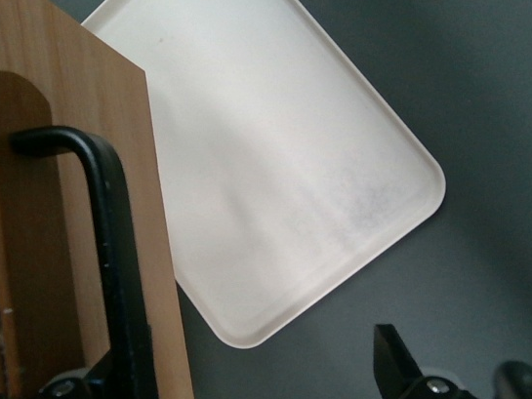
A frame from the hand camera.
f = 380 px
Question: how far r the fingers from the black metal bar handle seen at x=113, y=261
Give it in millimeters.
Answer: Distance from the fingertips to the black metal bar handle seen at x=113, y=261: 69mm.

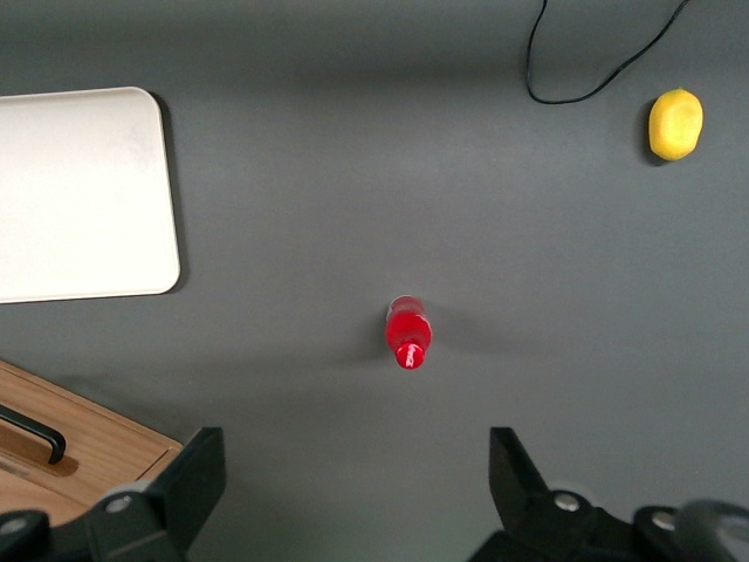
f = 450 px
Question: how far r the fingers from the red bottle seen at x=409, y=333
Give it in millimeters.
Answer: Distance from the fingertips to the red bottle seen at x=409, y=333: 309mm.

